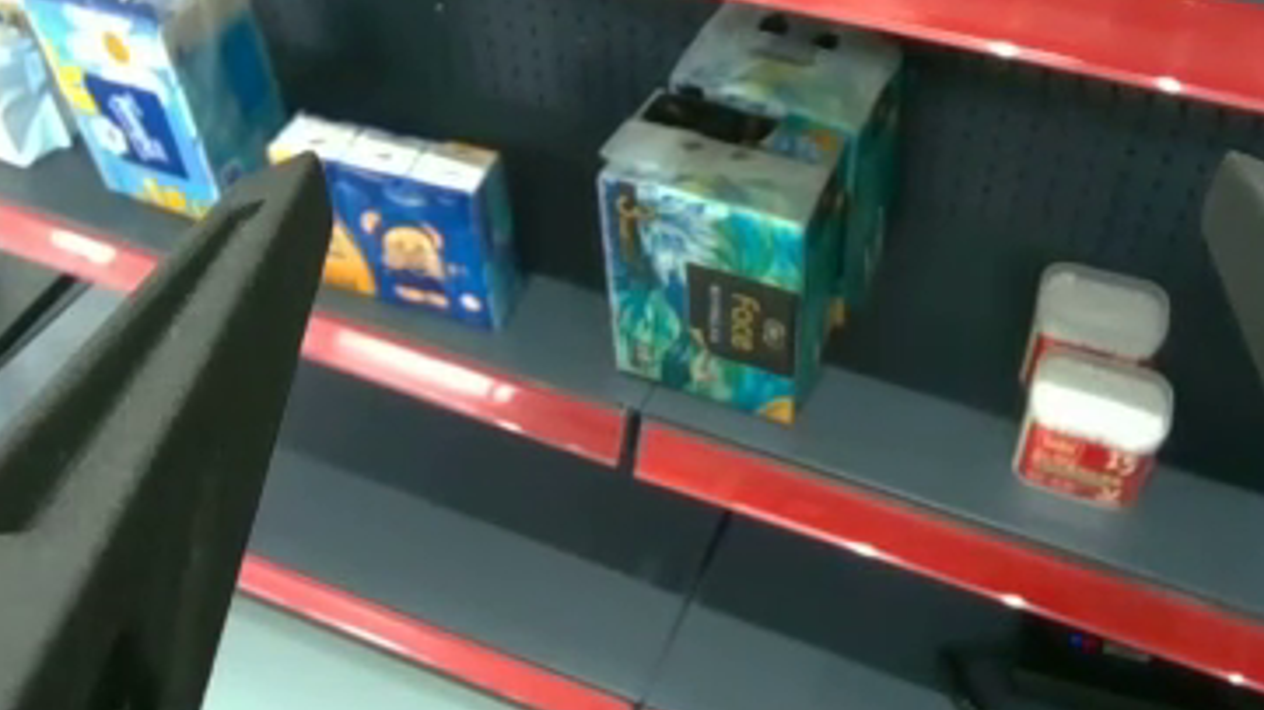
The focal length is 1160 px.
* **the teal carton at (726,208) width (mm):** 146
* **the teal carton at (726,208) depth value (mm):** 656
